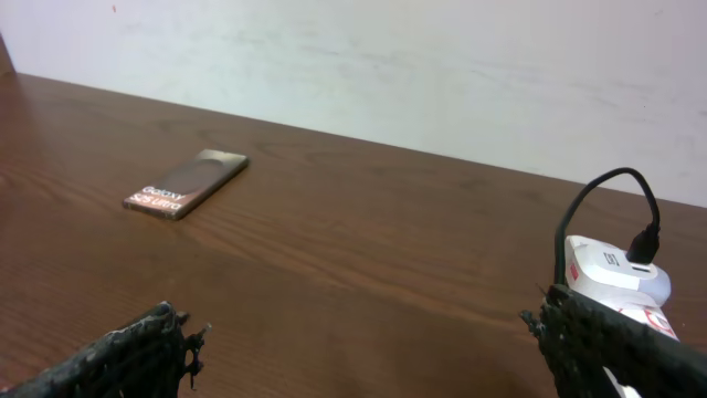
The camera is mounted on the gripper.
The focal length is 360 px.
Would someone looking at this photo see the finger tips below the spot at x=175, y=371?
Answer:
no
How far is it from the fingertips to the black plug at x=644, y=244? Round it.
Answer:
about 12 inches
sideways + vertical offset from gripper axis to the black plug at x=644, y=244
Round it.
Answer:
right 9 inches, then down 3 inches
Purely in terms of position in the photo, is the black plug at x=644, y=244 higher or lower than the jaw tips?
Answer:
higher
